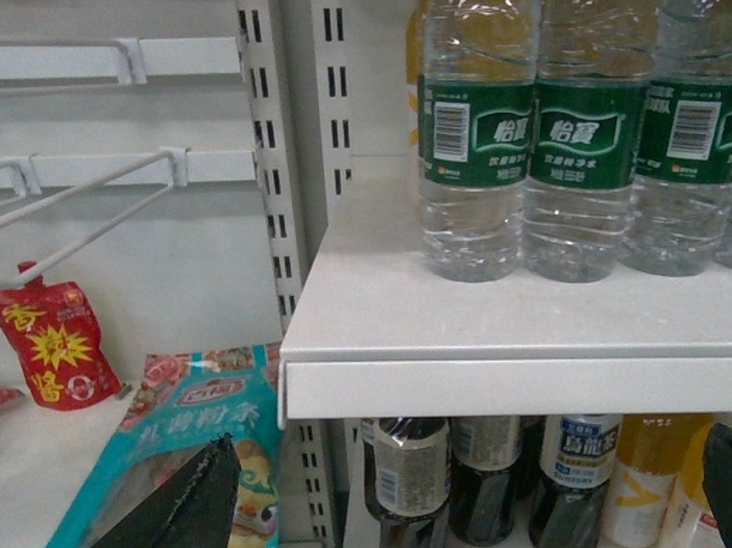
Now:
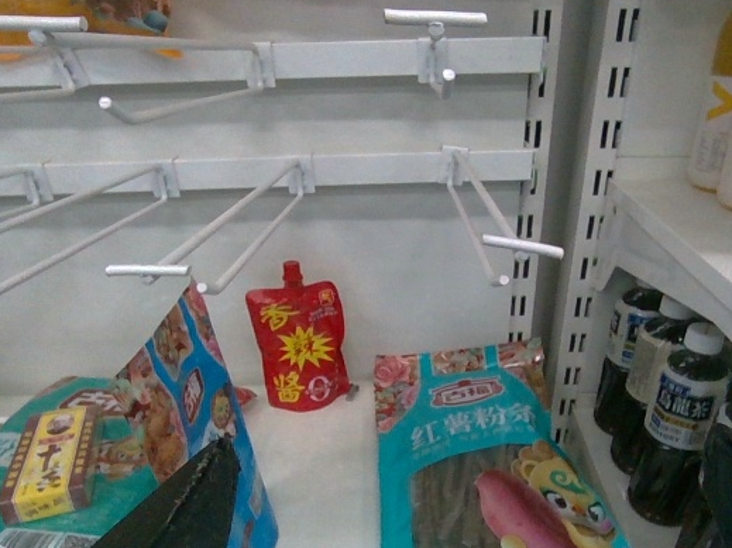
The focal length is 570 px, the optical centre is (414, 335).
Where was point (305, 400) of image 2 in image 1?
[67, 400]
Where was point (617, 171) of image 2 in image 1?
[354, 170]
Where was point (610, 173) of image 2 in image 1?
[348, 173]
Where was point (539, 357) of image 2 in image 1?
hidden
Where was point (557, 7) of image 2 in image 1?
[263, 7]
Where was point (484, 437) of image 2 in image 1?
[193, 436]
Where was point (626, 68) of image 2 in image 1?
[342, 67]
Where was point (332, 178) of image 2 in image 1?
[55, 179]
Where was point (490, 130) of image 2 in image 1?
[217, 131]
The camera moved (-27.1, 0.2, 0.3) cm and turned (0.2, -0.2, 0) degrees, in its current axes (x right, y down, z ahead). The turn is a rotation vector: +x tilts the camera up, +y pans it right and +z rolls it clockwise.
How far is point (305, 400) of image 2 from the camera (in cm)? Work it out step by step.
Match in image 1: (67, 400)
Lens distortion: small
Corrected for the turn = (67, 400) rotated by (-0.2, 0.2, 0) degrees = (70, 402)
Disparity in x = 70 − 305 = -235 px
Pixels from centre = 70 − 414 = -344 px
Depth = (focal length × move right − pixels from centre × move ahead) ÷ disparity = (570 × (-27.1) − (-344) × 0.3) ÷ (-235) = (-15447 − (-103.2)) ÷ (-235) = -15343.8 ÷ (-235) = 65.3 cm
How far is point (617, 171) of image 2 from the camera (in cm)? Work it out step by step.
Match in image 1: (354, 170)
Lens distortion: small
Corrected for the turn = (354, 170) rotated by (-0.2, 0.2, 0) degrees = (356, 172)
Disparity in x = 356 − 617 = -261 px
Pixels from centre = 356 − 414 = -58 px
Depth = (focal length × move right − pixels from centre × move ahead) ÷ disparity = (570 × (-27.1) − (-58) × 0.3) ÷ (-261) = (-15447 − (-17.4)) ÷ (-261) = -15429.6 ÷ (-261) = 59.1 cm
